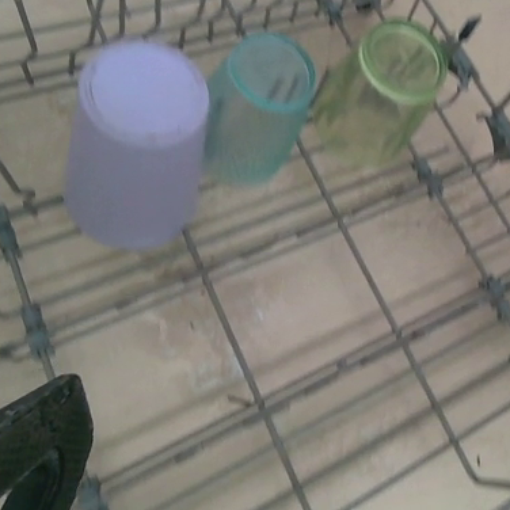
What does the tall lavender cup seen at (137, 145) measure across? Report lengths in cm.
6.7 cm.

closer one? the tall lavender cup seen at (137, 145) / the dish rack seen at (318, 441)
The tall lavender cup.

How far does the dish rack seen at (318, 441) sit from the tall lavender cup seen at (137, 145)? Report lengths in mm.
243 mm.

